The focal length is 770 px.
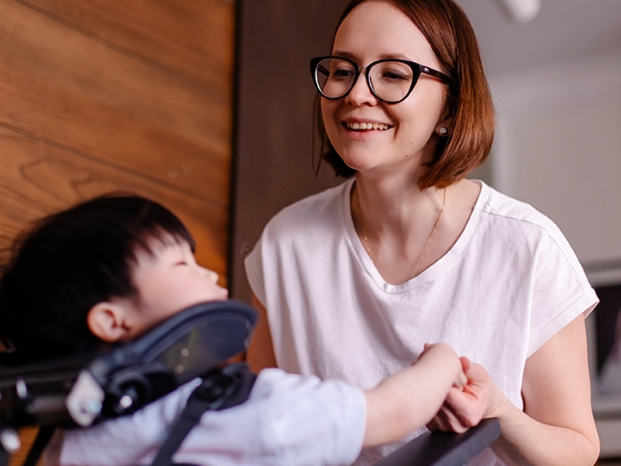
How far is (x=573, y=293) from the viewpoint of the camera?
95 cm

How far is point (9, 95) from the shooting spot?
52.1 inches

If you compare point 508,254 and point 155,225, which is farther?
point 508,254

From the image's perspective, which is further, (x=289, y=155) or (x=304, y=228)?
(x=289, y=155)

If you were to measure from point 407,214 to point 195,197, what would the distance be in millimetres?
751

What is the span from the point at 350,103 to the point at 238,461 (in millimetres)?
551

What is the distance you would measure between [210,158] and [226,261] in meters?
0.24

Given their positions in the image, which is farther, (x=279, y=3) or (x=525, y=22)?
(x=525, y=22)

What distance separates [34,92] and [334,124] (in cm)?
63

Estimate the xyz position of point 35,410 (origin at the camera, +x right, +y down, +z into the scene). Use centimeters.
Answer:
(-19, 12, 54)

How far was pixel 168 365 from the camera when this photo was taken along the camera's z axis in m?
0.55

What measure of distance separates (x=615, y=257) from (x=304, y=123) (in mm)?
1958

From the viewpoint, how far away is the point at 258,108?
6.04 feet

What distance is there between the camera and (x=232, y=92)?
1.88 metres

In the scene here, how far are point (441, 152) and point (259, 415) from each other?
607 mm

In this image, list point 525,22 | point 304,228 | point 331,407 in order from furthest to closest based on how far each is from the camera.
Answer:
point 525,22
point 304,228
point 331,407

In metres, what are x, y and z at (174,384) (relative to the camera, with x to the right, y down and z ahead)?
(-0.10, 0.11, 0.56)

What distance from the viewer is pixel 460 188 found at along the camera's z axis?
1102 millimetres

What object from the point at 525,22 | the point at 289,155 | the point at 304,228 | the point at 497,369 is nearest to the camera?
the point at 497,369

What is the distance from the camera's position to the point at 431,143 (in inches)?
42.3

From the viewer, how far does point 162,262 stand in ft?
2.03

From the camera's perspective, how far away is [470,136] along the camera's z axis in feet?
3.40

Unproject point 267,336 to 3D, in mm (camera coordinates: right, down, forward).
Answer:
(-64, 157, 1177)
